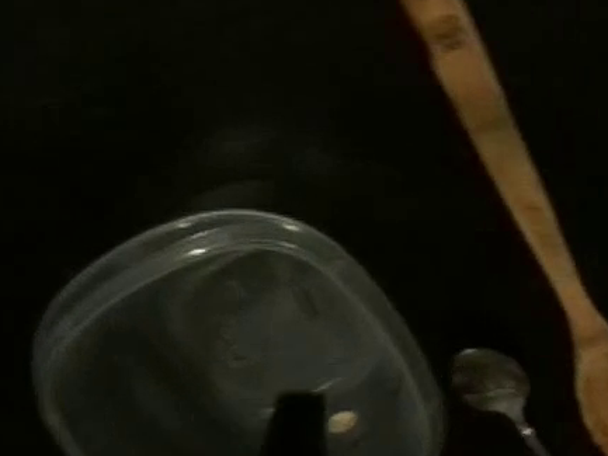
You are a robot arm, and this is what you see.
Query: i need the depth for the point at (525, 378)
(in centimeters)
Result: approximately 52.0 centimeters
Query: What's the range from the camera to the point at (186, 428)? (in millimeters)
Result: approximately 522 millimeters
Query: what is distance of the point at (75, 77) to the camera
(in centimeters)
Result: approximately 48.0 centimeters
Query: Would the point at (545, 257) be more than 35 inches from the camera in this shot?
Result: no
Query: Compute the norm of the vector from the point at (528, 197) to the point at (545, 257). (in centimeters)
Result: approximately 3.2 centimeters
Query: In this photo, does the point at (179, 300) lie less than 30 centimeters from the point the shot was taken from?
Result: no
